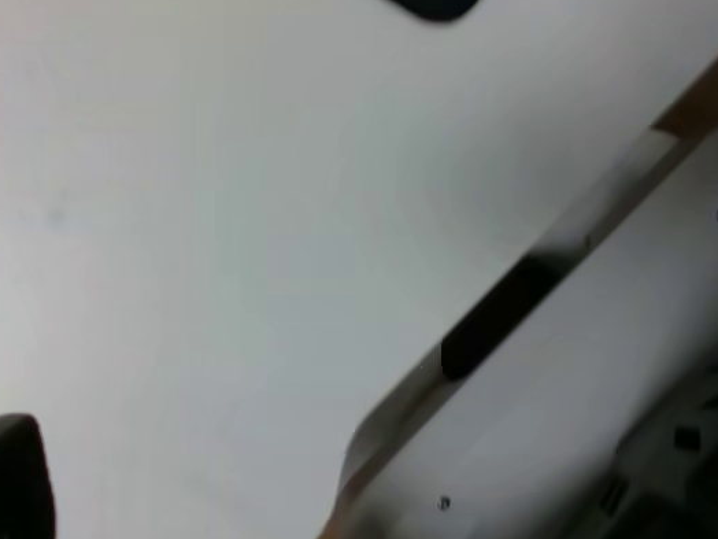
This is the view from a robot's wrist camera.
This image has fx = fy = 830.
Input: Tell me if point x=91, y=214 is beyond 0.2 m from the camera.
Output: yes
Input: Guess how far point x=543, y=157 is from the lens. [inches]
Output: 15.4 in
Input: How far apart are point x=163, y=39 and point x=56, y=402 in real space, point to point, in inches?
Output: 6.5 in
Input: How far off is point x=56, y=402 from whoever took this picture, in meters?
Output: 0.370 m
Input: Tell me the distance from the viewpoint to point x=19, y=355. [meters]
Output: 0.365 m
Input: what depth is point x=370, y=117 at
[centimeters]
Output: 37.6 cm
